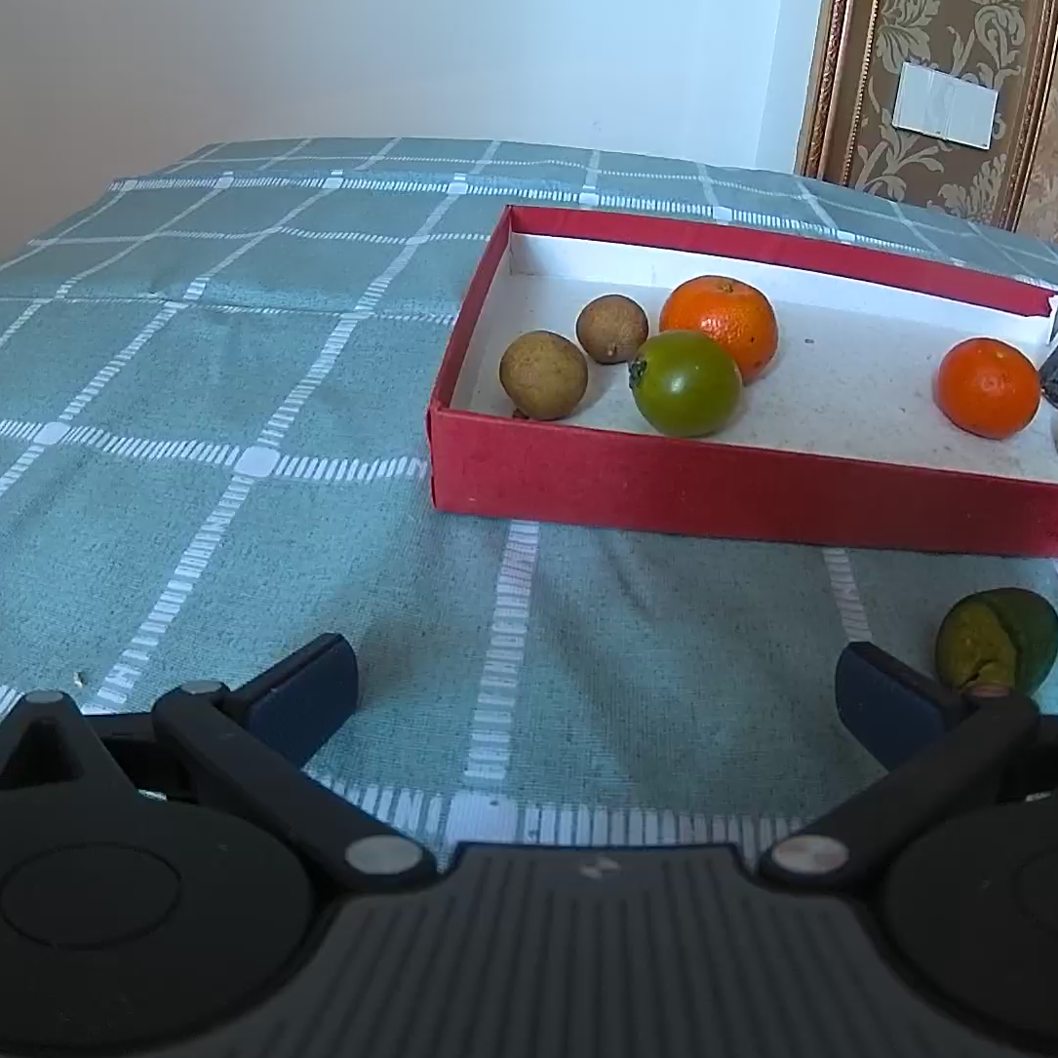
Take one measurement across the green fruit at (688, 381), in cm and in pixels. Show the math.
True size ≈ 3.5 cm
Edges: (635, 399), (736, 366)
Size in the image = sqrt((736 - 635)^2 + (399 - 366)^2) = 106 px
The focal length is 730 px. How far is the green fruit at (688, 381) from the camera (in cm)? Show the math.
Distance from the camera = focal length * true size / size in the image = 730 * 3.5 / 106 = 24.1 cm
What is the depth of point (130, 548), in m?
0.17
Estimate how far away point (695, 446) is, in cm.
18.3
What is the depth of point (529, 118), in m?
0.79
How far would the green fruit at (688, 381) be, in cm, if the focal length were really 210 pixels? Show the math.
Distance from the camera = focal length * true size / size in the image = 210 * 3.5 / 106 = 6.9 cm
